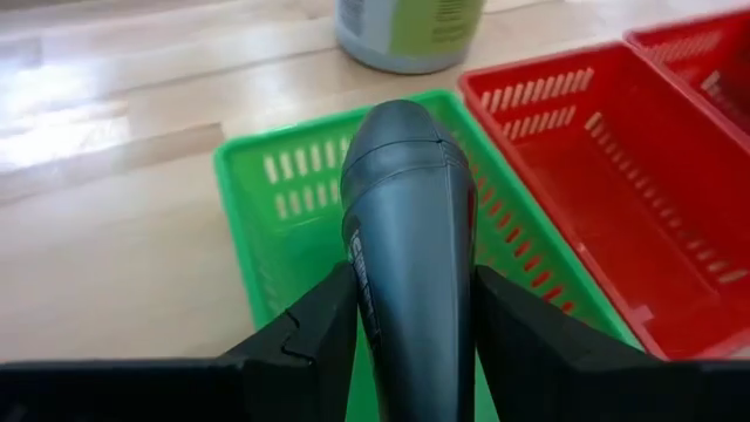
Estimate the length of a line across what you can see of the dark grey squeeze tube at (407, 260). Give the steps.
Actual span: about 3.1 cm
Edges: (349, 260), (472, 260)
Span in the image = 472 - 349 = 123 px
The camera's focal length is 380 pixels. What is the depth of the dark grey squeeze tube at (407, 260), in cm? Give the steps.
Distance = focal length * actual span / span in the image = 380 * 3.1 / 123 = 9.6 cm
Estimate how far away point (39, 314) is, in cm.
17.1
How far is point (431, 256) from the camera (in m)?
0.085
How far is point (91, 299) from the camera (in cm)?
17.6
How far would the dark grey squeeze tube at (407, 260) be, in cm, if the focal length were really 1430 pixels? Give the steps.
Distance = focal length * actual span / span in the image = 1430 * 3.1 / 123 = 36.0 cm
